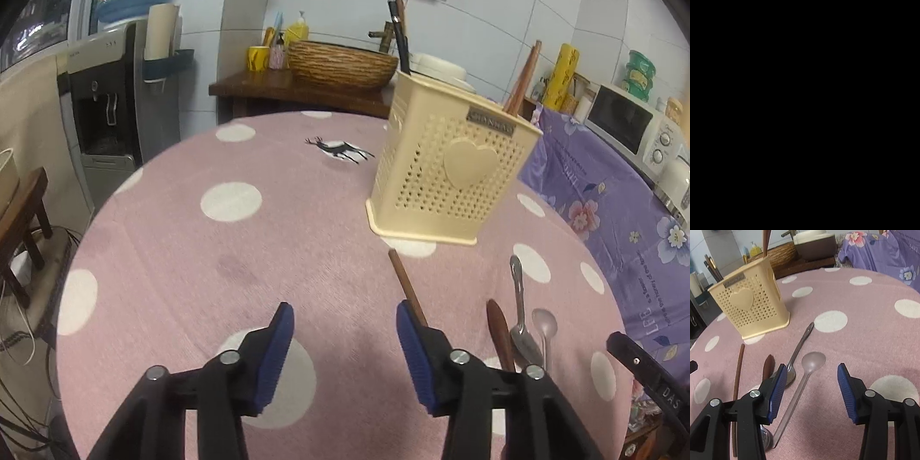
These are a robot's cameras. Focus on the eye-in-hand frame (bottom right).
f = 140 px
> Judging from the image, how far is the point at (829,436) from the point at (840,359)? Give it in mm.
113 mm
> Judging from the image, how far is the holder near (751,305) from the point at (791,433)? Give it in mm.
243 mm
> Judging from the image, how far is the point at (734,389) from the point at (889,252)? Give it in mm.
930 mm
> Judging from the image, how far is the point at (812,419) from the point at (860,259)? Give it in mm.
744 mm
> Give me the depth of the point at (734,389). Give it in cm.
22.8 cm
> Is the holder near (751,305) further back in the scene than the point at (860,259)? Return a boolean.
False
